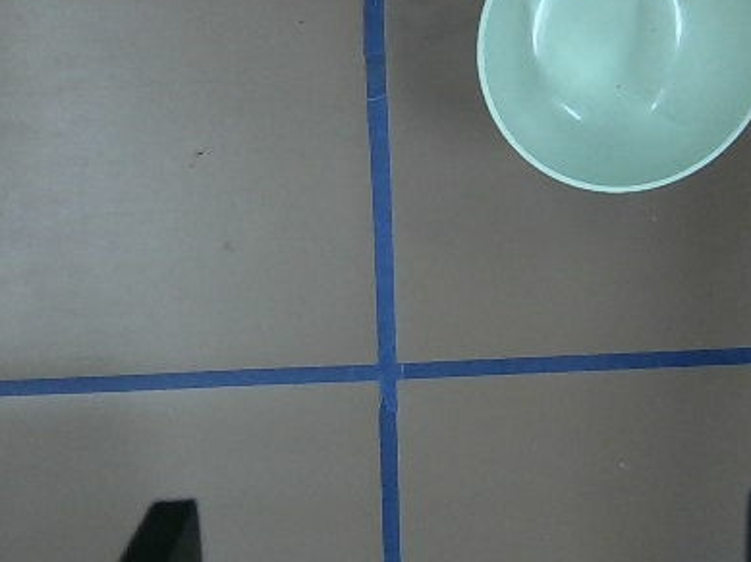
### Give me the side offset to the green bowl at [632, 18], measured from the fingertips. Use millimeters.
102 millimeters to the right

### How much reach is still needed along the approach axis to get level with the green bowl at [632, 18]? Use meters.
0.304 meters

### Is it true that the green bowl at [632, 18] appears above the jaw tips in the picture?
yes

